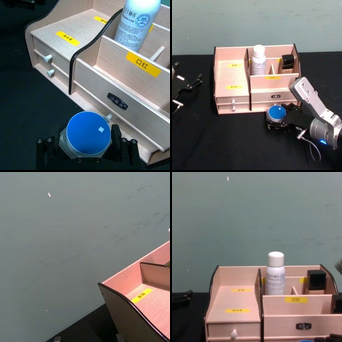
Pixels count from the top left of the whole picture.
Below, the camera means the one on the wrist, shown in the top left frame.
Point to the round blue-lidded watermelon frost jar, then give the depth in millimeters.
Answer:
(88, 133), 166 millimeters

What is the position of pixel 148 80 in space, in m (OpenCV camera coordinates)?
(0.091, -0.006, 0.201)

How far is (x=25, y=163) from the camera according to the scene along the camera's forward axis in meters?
0.185

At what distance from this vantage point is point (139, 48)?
22.1 cm

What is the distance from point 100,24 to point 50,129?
221 mm

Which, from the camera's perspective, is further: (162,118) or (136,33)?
(136,33)

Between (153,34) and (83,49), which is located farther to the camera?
(153,34)

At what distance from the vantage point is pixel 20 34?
1.224ft

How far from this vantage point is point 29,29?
23.7 centimetres

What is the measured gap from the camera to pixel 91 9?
327 millimetres

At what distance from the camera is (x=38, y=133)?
21.2 centimetres

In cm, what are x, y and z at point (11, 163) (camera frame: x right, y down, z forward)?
(-9.9, 10.6, 18.3)

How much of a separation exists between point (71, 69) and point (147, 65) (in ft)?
0.345

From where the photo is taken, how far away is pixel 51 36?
9.30 inches

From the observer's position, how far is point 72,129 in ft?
0.546

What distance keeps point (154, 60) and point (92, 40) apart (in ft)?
0.302

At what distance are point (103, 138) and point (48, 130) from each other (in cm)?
9.5

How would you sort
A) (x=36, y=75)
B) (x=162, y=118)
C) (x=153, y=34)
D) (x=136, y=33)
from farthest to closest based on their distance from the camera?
(x=36, y=75) > (x=153, y=34) > (x=136, y=33) > (x=162, y=118)
